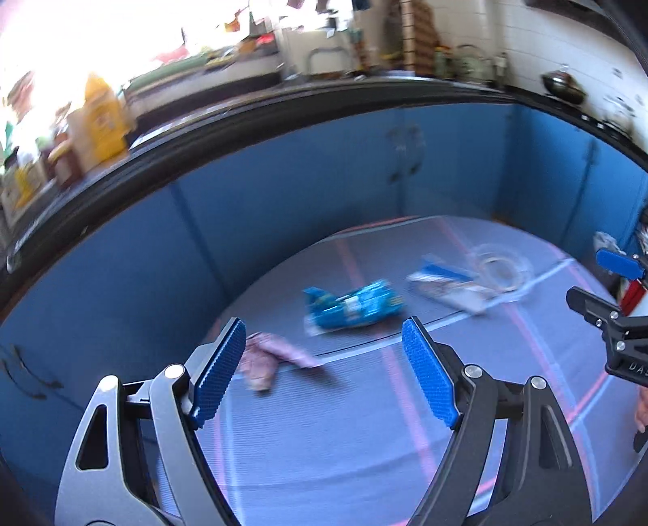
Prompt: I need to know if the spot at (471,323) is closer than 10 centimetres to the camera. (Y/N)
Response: N

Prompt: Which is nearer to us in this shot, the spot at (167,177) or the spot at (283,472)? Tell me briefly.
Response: The spot at (283,472) is nearer.

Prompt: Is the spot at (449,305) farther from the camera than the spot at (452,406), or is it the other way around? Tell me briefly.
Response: The spot at (449,305) lies farther out.

